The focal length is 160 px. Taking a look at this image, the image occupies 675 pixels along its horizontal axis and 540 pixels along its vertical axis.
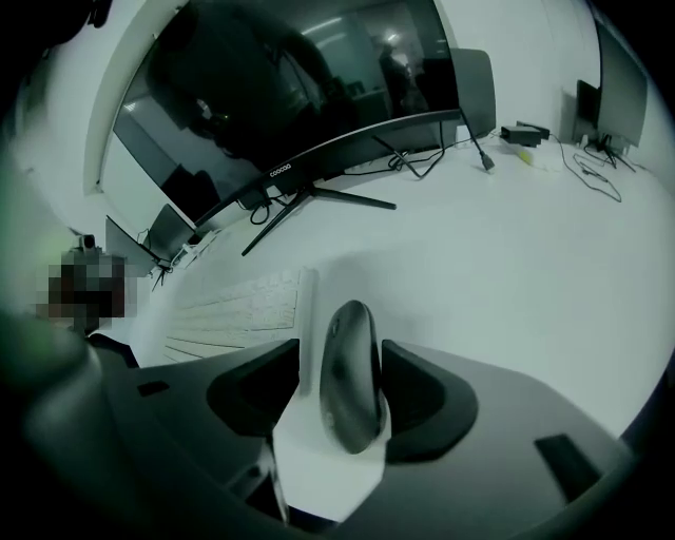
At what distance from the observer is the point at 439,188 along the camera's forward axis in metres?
0.227

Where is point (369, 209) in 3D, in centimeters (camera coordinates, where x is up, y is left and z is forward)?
(9.6, -5.3, 25.7)

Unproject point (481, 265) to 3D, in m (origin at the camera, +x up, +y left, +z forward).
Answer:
(0.001, -0.150, 0.134)

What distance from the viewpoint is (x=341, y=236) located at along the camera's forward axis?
0.240 meters

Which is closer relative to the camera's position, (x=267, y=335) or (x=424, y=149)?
(x=267, y=335)

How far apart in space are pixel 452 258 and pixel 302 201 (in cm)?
34.7

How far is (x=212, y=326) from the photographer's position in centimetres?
21.2

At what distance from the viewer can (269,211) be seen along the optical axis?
0.411 m

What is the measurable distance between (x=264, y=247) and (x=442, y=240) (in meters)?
0.315

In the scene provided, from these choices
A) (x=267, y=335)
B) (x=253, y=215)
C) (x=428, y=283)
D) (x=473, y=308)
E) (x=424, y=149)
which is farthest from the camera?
(x=253, y=215)

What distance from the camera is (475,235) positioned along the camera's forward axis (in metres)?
0.155

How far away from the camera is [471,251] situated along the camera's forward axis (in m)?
0.146

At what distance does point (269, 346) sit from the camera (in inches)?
2.99

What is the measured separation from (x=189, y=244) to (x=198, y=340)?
52.8cm

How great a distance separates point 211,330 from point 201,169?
0.300 meters

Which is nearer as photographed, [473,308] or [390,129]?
[473,308]

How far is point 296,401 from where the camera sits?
0.407ft
